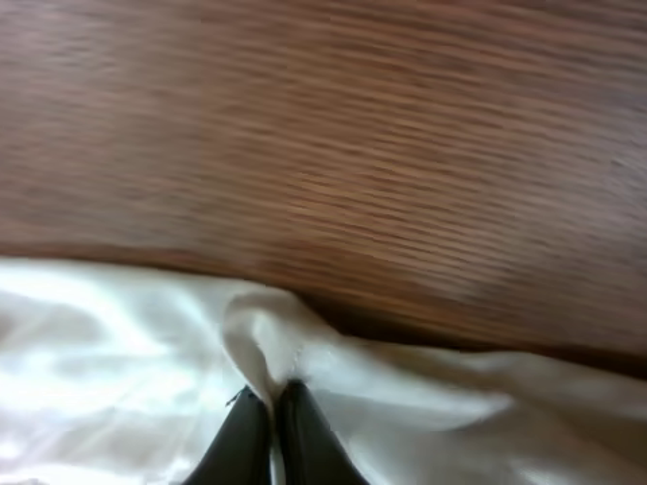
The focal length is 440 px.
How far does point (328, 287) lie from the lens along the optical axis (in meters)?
0.10

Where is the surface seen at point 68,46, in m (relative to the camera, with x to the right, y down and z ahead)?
(-0.052, -0.040, 0.083)

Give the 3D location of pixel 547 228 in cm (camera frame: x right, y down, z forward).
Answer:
(4.7, -0.3, 9.7)

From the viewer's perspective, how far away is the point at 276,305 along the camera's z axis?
103mm

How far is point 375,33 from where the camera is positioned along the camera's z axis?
82mm

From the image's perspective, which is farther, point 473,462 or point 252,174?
point 473,462

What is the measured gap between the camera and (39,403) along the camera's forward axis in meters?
0.11

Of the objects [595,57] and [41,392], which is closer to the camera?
[595,57]

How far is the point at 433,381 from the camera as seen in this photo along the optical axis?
10.7 centimetres

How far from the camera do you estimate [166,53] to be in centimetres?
8.4

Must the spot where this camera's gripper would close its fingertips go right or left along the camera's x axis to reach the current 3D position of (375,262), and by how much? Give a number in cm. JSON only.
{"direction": "right", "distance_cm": 2.1}

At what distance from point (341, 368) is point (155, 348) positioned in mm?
46

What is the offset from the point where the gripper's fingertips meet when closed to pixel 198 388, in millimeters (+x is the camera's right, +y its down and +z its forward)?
(-23, 3, 15)

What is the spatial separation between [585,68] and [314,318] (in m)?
0.07

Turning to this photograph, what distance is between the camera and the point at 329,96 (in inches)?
3.41

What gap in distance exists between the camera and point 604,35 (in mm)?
82

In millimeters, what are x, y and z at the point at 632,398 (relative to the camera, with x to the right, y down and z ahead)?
(73, 37, 111)

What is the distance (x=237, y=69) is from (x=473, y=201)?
0.182 feet

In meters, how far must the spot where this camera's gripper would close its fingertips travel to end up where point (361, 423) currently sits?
0.03

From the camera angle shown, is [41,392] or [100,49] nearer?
[100,49]

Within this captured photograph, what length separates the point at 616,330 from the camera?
0.11m

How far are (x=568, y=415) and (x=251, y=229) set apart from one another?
9.0 cm

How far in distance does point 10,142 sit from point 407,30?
88mm

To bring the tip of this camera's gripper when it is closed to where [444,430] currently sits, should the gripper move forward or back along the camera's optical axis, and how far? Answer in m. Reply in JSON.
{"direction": "forward", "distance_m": 0.018}

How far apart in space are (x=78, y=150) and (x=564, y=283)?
0.11 m
